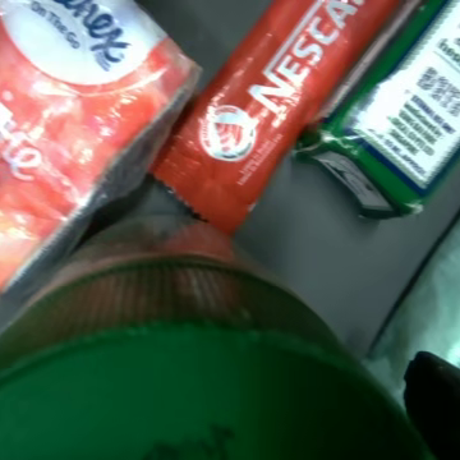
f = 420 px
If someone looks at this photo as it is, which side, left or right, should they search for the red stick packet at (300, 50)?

Right.

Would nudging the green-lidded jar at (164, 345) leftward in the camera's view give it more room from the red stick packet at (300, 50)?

Yes.

